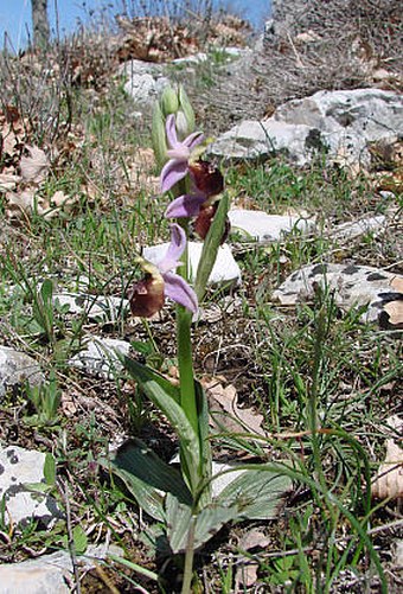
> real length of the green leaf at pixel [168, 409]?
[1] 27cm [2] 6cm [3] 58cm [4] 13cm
2
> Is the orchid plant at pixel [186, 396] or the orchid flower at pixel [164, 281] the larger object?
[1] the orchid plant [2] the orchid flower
1
